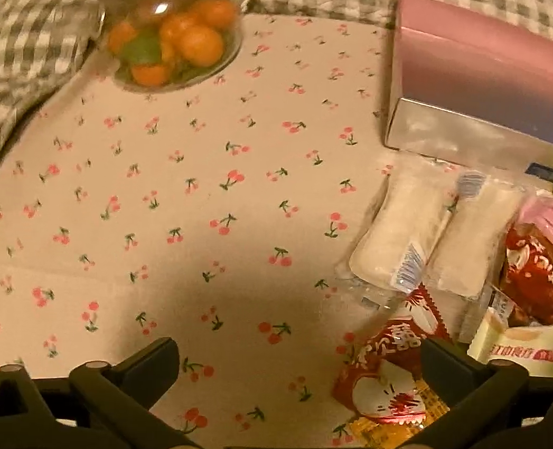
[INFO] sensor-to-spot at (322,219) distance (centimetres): 25.1
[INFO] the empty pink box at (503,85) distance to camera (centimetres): 33.3
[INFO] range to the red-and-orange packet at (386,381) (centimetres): 16.6
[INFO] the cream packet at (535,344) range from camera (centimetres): 16.8
